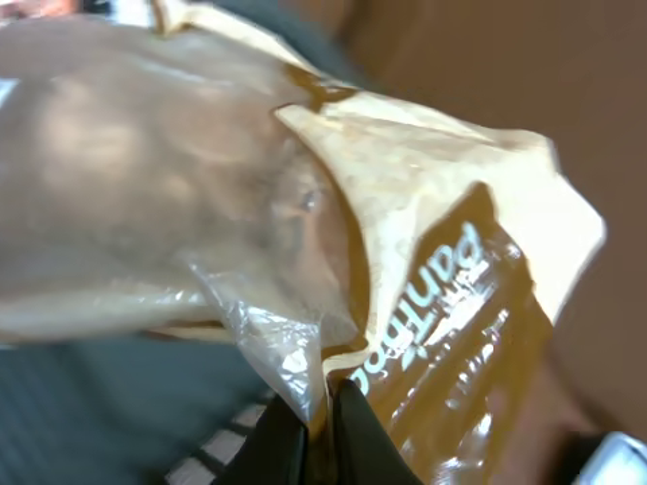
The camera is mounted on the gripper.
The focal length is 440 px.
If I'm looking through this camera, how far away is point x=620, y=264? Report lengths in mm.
515

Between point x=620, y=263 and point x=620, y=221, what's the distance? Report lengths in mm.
55

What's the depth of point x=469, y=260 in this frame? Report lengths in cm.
12.4

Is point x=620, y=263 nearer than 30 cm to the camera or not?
No.

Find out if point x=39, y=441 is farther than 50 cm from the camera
No.

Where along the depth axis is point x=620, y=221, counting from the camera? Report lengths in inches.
19.4

